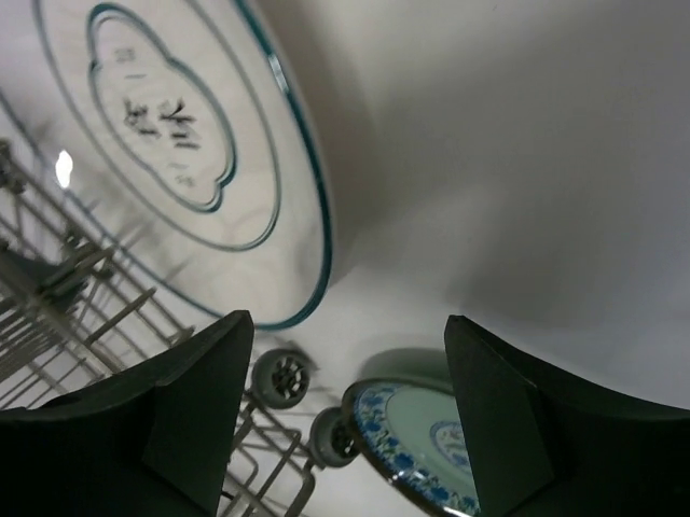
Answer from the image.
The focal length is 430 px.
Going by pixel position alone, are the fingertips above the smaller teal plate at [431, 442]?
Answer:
Yes.
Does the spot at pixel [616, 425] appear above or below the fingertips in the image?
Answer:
In the image, the spot at pixel [616, 425] is below the fingertips.
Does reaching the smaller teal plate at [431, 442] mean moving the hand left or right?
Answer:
My answer: right.
